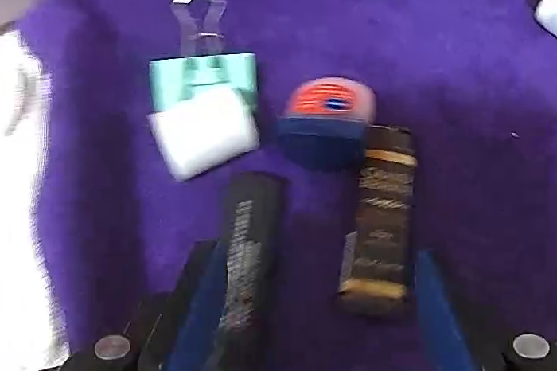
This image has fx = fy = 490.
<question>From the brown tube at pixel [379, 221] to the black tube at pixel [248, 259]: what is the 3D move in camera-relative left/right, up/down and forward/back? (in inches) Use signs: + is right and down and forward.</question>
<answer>[-1.8, +0.4, -0.6]</answer>
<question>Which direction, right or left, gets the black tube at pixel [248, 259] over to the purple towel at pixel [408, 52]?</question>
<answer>right</answer>
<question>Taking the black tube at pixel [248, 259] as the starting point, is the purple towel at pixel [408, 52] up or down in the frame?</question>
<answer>up</answer>
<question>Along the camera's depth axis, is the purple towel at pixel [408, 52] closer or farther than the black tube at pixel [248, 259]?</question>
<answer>farther</answer>
